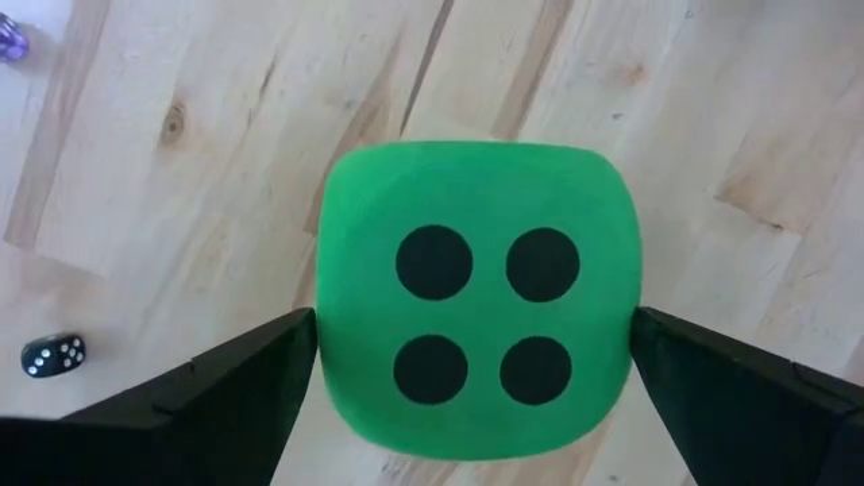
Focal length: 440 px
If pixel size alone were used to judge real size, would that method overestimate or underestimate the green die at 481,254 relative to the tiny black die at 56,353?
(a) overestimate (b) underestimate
(a)
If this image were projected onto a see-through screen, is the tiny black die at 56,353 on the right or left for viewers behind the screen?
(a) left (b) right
(b)
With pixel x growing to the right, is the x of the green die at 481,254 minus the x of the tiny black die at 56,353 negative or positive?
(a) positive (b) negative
(a)
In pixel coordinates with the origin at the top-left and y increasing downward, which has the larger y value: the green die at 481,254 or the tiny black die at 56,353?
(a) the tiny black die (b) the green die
(a)
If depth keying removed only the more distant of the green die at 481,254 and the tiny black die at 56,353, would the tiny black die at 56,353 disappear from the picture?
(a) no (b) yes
(b)
